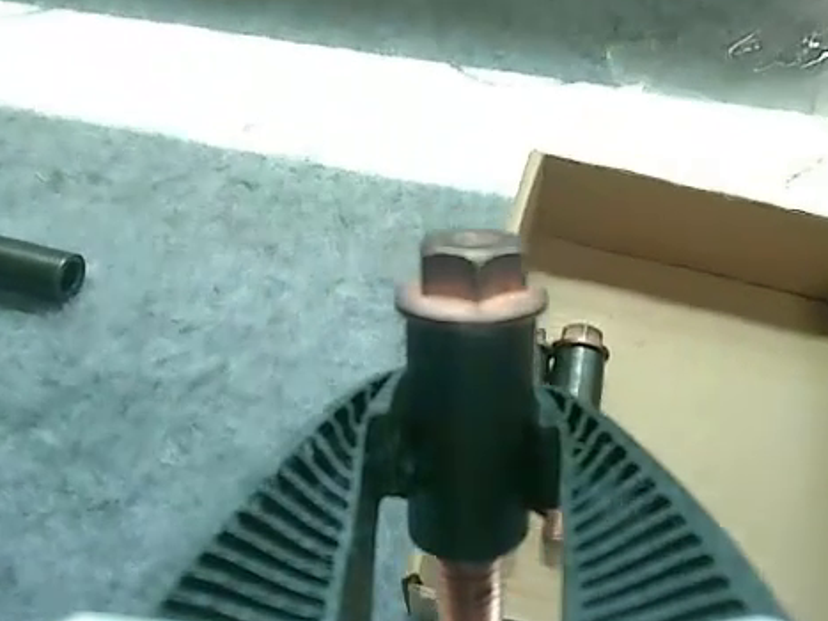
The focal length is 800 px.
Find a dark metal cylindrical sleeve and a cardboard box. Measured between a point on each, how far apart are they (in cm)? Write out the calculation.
Dark metal cylindrical sleeve: at (25, 268), depth ≈ 27.9 cm
Cardboard box: at (789, 366), depth ≈ 30.1 cm
Difference across the image ≈ 27.6 cm
Depth difference = 30.1 - 27.9 = 2.2 cm
Total distance = √(difference across the image² + depth difference²) = √(27.6² + 2.2²) = 27.7 cm
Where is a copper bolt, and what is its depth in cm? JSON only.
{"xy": [467, 589], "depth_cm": 12.1}
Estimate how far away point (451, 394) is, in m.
0.11
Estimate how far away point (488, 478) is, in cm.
11.3
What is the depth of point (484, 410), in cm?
11.0
